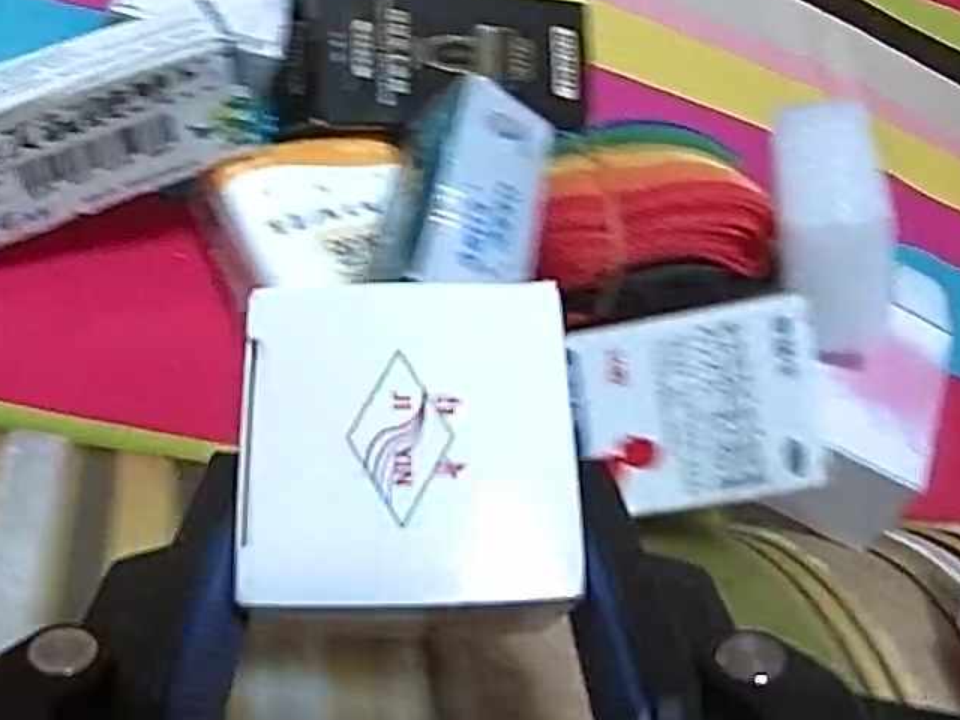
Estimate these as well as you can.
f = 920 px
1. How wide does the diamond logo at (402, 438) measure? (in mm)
13 millimeters
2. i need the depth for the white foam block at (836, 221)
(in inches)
7.9 inches
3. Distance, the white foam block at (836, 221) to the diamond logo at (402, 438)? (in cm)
14.4 centimeters
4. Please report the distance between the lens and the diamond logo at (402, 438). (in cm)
10.3 centimeters
